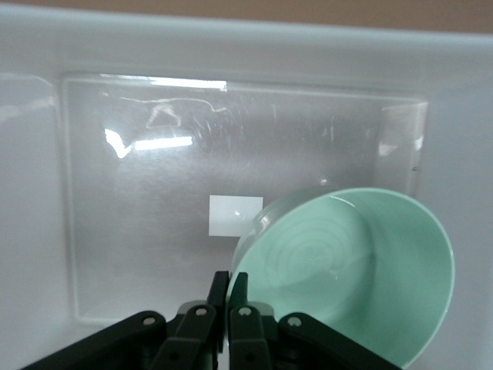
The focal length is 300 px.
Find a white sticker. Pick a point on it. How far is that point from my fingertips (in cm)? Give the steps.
Where the fingertips would meet: at (230, 301), depth ≈ 16.4 cm
White sticker: at (229, 215), depth ≈ 25.3 cm
Forward = object depth − fingertip depth = 25.3 − 16.4 = 8.9 cm
Right of the fingertips ≈ -0.6 cm
Down from the fingertips ≈ -3.9 cm
Straight-line distance = √(forward² + right² + down²) = √(8.9² + (-0.6)² + (-3.9)²) = 9.7 cm
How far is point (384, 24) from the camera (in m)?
0.231
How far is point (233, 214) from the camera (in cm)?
25.3
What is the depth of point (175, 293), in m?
0.264
